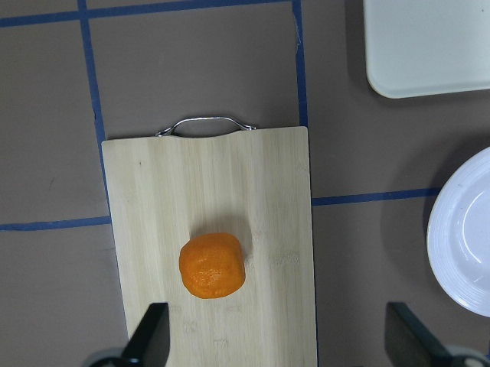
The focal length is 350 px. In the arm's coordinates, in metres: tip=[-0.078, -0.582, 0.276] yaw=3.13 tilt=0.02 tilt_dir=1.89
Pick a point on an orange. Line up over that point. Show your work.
Orange: pixel (212, 264)
Spot straight below the gripper: (257, 202)
Error right in the image ≈ -0.050 m
Error up in the image ≈ -0.053 m
Image right, in the arm's axes = (cos(yaw), sin(yaw)) = (cos(3.13), sin(3.13)) = (-1.000, 0.012)
Image up, in the arm's axes = (-sin(yaw), cos(yaw)) = (-0.012, -1.000)
Move = error right × image right + error up × image up = -0.050 × (-1.000, 0.012) + (-0.053) × (-0.012, -1.000) = (0.051, 0.052) m
New position = tip + move = (-0.078, -0.582) + (0.051, 0.052) = (-0.027, -0.530) m
Distance to move = √(0.051² + 0.052²) = 0.073 m
Lined up before moving (within 0.02 m)? 0.073 ≥ 0.02, so no
